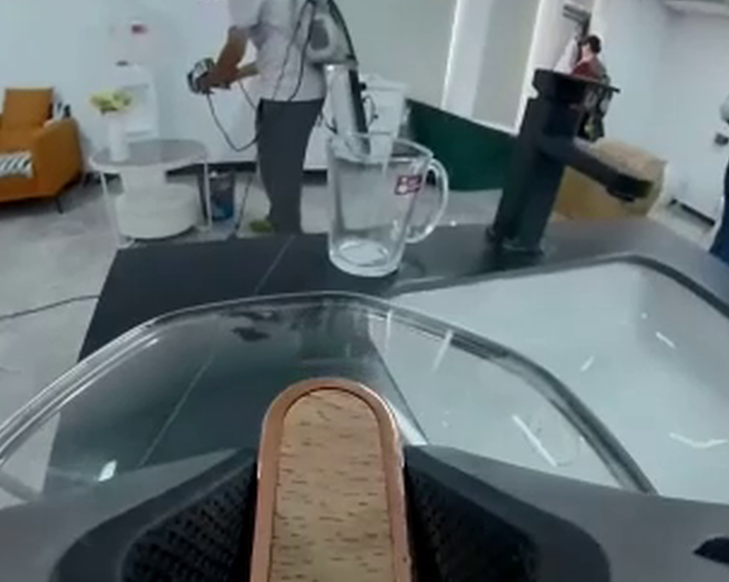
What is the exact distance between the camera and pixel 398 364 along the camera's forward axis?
0.231 m

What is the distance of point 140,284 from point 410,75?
325.1cm

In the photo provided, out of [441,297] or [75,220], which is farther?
[75,220]

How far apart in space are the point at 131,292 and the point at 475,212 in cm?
264.9

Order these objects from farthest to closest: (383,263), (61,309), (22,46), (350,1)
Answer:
1. (350,1)
2. (22,46)
3. (61,309)
4. (383,263)

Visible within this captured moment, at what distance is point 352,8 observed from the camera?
2349mm

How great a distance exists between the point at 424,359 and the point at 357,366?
0.046 metres

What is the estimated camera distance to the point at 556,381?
0.782 ft

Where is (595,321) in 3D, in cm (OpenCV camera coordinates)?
(21.3, 2.9, 31.5)

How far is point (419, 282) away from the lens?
303 mm

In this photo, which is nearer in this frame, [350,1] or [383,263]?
[383,263]

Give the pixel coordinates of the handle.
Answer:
[335,537]

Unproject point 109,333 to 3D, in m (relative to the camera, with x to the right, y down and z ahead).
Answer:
(-0.168, 0.030, 0.209)

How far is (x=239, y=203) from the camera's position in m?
2.171

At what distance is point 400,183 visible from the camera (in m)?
0.244

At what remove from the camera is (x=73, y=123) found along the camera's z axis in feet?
6.281

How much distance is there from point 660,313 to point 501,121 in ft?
12.300

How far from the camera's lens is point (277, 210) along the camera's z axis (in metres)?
1.603
